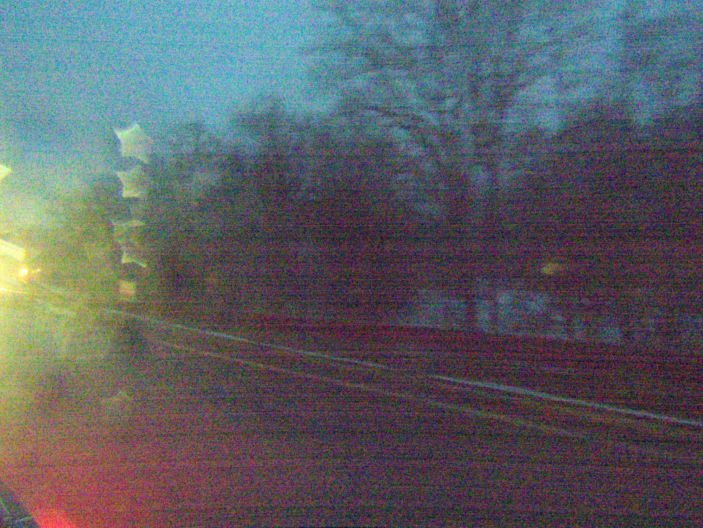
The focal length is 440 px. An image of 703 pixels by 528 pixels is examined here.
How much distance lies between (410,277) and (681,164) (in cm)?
1955

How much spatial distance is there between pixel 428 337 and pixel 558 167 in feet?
52.3

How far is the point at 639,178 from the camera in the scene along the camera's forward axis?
23.7 metres

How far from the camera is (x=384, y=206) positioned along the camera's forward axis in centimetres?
3903

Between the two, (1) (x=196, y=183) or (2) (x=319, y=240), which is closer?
(2) (x=319, y=240)

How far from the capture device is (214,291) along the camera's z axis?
56306mm

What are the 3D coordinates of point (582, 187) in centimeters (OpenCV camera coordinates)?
(1539, -492, 2974)

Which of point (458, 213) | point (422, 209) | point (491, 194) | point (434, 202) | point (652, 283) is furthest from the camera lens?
point (422, 209)

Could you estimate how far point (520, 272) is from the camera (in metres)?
24.0

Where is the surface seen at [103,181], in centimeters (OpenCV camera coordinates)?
(-4132, -1341, 7138)

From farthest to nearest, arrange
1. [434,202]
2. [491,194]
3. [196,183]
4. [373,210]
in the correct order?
[196,183] → [434,202] → [373,210] → [491,194]

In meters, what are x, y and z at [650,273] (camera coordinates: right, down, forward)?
(13.55, 0.40, 20.36)

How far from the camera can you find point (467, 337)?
93.8 feet

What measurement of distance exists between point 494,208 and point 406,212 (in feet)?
23.5

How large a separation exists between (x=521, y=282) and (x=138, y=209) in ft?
204

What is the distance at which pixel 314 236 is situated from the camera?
3587 centimetres

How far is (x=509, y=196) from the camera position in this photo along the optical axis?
28907mm

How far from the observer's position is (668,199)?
70.6ft

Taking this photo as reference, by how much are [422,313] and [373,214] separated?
1614 centimetres

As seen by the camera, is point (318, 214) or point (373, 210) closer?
point (373, 210)

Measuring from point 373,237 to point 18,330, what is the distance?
110 ft

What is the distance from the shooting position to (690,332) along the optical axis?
63.4 ft

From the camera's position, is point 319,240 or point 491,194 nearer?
point 491,194
